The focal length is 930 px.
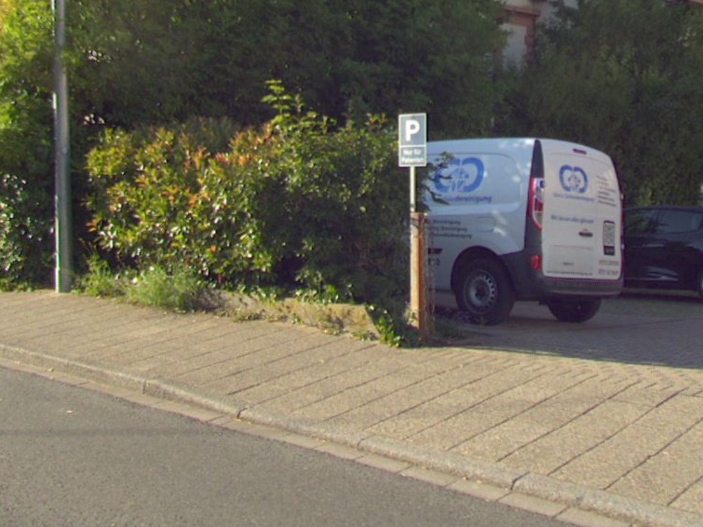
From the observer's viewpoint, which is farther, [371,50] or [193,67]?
[371,50]

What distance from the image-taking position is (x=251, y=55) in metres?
11.5

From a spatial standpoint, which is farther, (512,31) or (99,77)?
(512,31)

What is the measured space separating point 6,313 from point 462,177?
469 cm

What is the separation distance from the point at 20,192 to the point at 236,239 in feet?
10.5

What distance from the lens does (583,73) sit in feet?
57.4

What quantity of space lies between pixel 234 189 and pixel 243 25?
3696 millimetres

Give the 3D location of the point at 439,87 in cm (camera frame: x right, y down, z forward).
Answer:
(123, -235, 1265)

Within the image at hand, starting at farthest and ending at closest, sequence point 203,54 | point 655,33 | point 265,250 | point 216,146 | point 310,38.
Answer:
point 655,33
point 310,38
point 203,54
point 216,146
point 265,250

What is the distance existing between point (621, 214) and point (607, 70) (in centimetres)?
1076

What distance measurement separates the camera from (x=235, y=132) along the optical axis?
9.49m

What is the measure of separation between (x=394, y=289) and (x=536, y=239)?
1534 millimetres

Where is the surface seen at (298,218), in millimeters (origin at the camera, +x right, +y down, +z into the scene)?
(-476, -402, 8343)

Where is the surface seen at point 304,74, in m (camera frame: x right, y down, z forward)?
(-0.59, -2.29, 11.42)

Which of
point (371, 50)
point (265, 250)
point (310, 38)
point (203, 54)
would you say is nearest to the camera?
point (265, 250)

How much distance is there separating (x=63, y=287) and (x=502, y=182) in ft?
15.8

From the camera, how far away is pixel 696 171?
69.8ft

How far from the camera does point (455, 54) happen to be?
1240 cm

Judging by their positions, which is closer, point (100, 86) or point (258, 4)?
point (100, 86)

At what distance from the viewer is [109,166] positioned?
920 centimetres

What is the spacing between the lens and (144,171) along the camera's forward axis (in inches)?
359

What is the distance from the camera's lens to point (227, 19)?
10619 millimetres

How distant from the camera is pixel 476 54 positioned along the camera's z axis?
1290 cm
